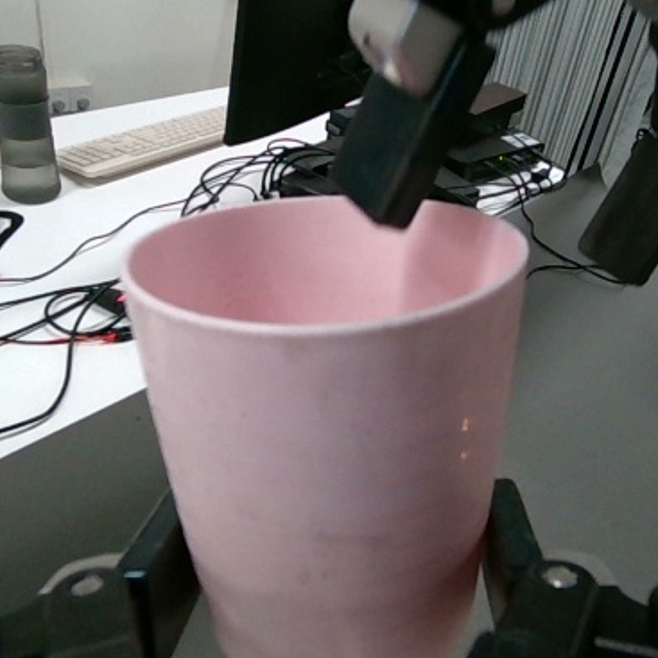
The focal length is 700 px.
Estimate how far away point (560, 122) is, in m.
1.44
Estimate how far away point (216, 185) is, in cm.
113.9
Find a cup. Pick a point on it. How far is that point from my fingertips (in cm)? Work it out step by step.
Where the fingertips would meet: at (346, 542), depth ≈ 16.4 cm
Cup: at (330, 434), depth ≈ 9.5 cm
Ahead = object depth - fingertip depth = 9.5 - 16.4 = -6.9 cm
Right of the fingertips ≈ 0.2 cm
Down from the fingertips ≈ -4.1 cm
Straight-line distance = √(ahead² + right² + down²) = √((-6.9)² + 0.2² + (-4.1)²) = 8.0 cm
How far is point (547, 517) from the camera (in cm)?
68.3
